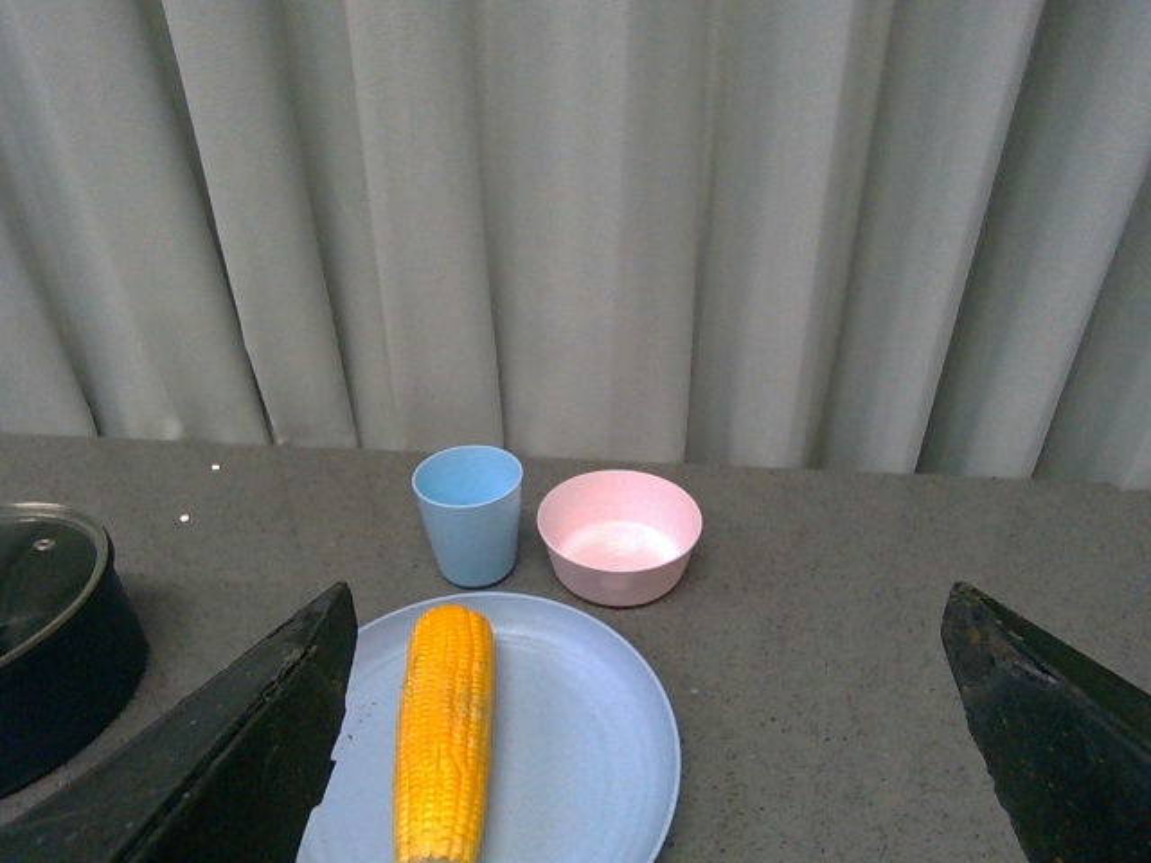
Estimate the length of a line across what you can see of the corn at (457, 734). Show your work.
Real size ≈ 4.8 cm
Endpoints: (398, 731), (491, 737)
Size in the image = √((491 - 398)² + (737 - 731)²) = 93 px
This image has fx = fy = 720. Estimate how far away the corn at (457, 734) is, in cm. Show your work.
Distance from the camera = focal length × real size / size in the image = 720 × 4.8 / 93 = 37.2 cm
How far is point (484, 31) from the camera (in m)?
0.507
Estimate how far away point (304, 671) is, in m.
0.083
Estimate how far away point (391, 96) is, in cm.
50.8
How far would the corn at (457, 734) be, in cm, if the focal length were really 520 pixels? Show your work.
Distance from the camera = focal length × real size / size in the image = 520 × 4.8 / 93 = 26.8 cm
